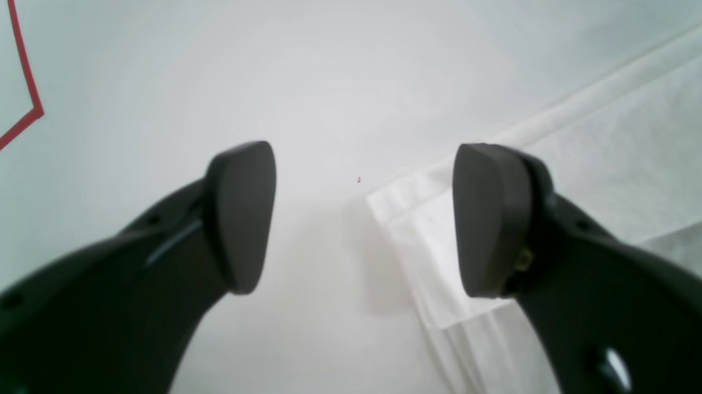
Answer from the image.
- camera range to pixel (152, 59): 26.0cm
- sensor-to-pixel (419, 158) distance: 18.5cm
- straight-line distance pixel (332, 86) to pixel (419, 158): 6.5cm
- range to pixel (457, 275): 18.2cm
